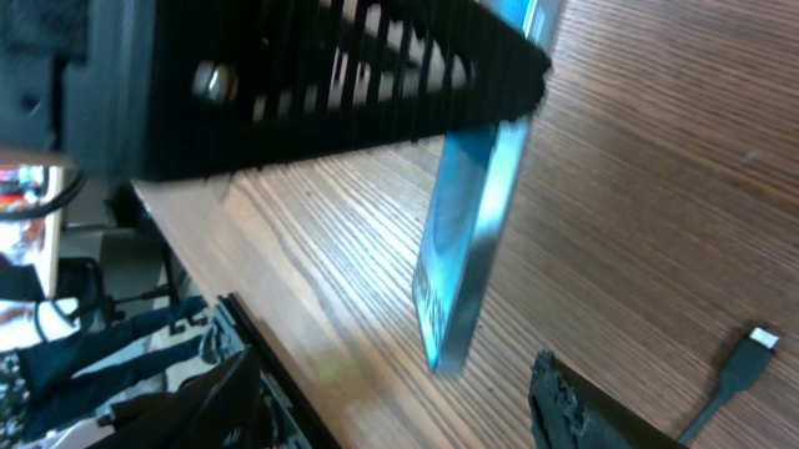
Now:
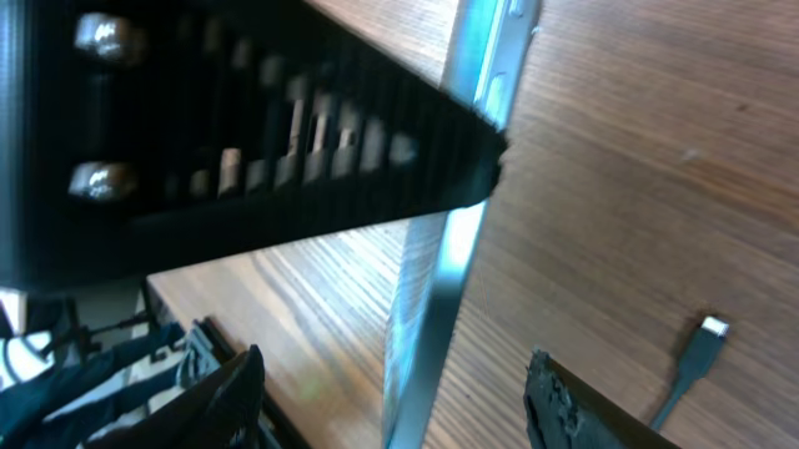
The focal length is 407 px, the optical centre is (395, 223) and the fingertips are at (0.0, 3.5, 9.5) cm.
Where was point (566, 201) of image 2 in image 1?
[607, 196]
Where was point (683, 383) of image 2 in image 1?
[723, 394]
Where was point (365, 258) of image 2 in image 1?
[393, 245]
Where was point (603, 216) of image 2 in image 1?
[649, 216]
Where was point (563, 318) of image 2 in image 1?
[597, 319]
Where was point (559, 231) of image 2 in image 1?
[599, 228]
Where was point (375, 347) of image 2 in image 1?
[398, 334]
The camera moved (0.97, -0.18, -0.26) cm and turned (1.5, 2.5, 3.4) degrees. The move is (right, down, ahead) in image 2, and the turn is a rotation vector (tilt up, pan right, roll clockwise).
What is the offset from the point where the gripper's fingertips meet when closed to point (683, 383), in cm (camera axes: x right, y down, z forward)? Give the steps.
Match in image 1: (723, 394)
Lens distortion: small
Without the rotation = (723, 394) rotated by (-1.5, -2.5, -3.4) degrees = (707, 382)
Parallax in x = 707 - 683 = 24 px
Pixels from centre = 707 - 395 = 312 px
Depth = (focal length · move right - pixels from centre · move ahead) / parallax = (407 · 0.97 - 312 · (-0.26)) / 24 = (394.79 - (-81.12)) / 24 = 475.91 / 24 = 19.8 cm
Right of the camera ≈ 14.2 cm
Down from the camera ≈ 7.9 cm
From the fingertips = (right, down, depth) - fingertips = (14.2, 7.9, 19.8) - (0.0, 3.5, 9.5) = (14.2, 4.4, 10.3) cm
If I closed now, would that point be between the fingertips? no
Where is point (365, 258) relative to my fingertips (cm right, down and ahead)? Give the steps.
Match in image 1: (393, 245)
Lens distortion: small
Without the rotation = (393, 245) rotated by (-1.5, -2.5, -3.4) degrees = (377, 256)
Parallax in x = 377 - 365 = 12 px
Pixels from centre = 377 - 395 = -18 px
Depth = (focal length · move right - pixels from centre · move ahead) / parallax = (407 · 0.97 - (-18) · (-0.26)) / 12 = (394.79 - 4.68) / 12 = 390.11 / 12 = 32.5 cm
Right of the camera = (x - centre x) · depth / focal length = (365 - 395) · 32.5 / 407 = -2.4 cm
Down from the camera = (y - centre y) · depth / focal length = (258 - 223) · 32.5 / 407 = 2.8 cm
From the fingertips = (right, down, depth) - fingertips = (-2.4, 2.8, 32.5) - (0.0, 3.5, 9.5) = (-2.4, -0.7, 23.0) cm
If I closed now, would that point be between the fingertips? no
